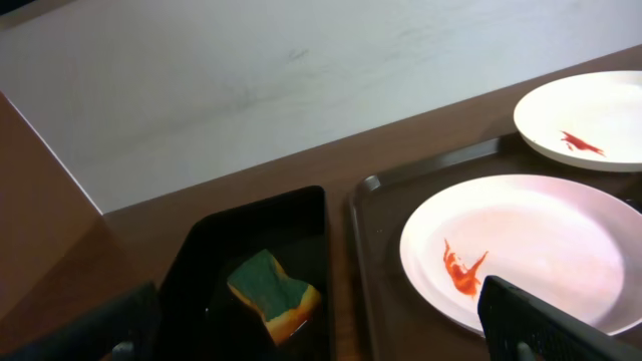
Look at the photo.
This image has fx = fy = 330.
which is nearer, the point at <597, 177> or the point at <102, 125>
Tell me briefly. Going with the point at <597, 177>.
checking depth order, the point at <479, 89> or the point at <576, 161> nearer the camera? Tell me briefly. The point at <576, 161> is in front.
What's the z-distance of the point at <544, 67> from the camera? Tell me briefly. Maybe 57.5 centimeters.
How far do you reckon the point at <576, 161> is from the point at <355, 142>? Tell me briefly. It comes to 33.7 centimeters.
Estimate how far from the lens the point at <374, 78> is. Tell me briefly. The point at <374, 78> sits about 58.4 centimeters away.
